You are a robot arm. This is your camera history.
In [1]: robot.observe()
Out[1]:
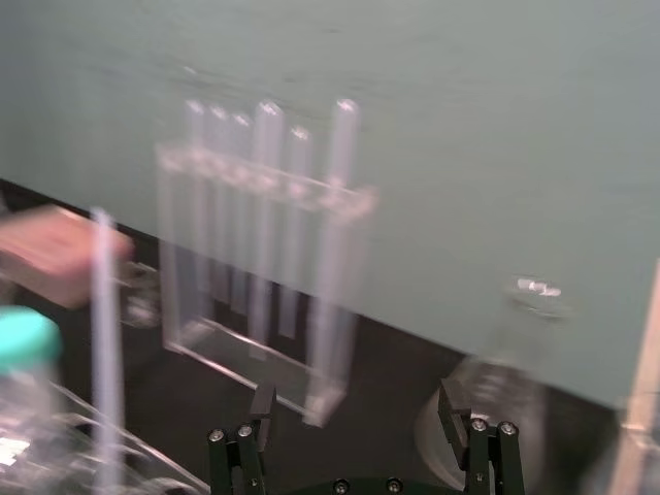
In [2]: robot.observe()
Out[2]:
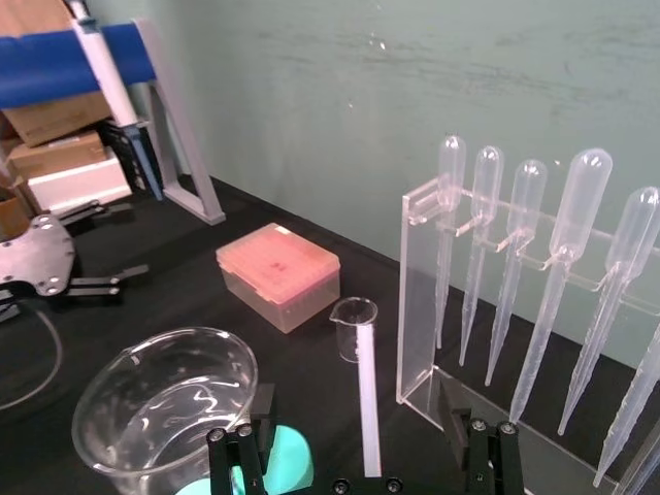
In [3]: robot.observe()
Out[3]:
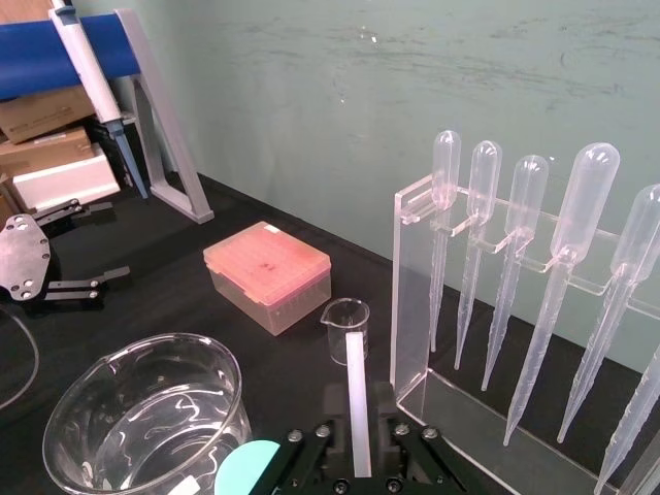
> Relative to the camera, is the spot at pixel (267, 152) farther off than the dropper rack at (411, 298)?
Yep
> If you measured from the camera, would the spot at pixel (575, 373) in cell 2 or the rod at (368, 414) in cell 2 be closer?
The rod at (368, 414) in cell 2
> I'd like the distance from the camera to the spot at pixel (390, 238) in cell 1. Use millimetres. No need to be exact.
704 mm
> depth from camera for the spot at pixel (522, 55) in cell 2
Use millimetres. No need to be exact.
540 mm
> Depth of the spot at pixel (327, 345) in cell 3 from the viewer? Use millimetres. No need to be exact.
386 mm
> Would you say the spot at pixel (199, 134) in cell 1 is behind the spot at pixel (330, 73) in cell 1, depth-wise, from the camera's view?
Nope
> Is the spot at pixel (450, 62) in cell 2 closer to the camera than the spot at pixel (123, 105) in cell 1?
Yep
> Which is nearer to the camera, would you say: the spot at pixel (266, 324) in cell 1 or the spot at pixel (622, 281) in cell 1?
The spot at pixel (266, 324) in cell 1
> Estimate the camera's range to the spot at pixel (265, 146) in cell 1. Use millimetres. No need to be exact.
258 mm
